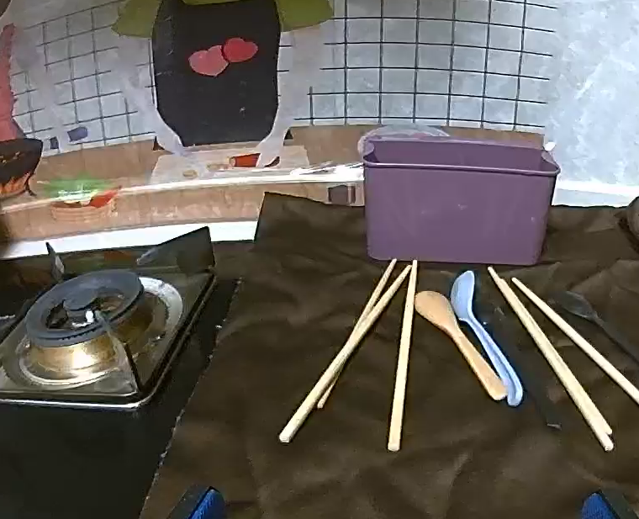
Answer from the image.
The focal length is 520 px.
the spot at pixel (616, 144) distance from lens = 0.571 m.
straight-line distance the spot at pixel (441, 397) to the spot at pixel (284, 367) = 0.115 m.
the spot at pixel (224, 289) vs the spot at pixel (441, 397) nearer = The spot at pixel (441, 397).
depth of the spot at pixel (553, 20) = 0.522 m.
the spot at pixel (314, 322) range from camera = 0.421 m.
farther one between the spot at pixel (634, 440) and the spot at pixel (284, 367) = The spot at pixel (284, 367).
